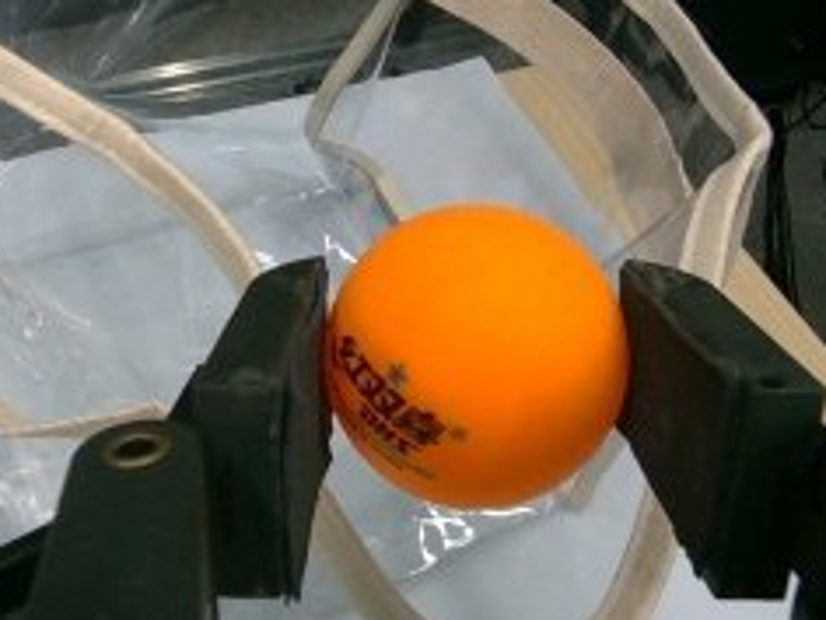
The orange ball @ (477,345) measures 0.032 m across.
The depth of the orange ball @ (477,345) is 0.073 m.
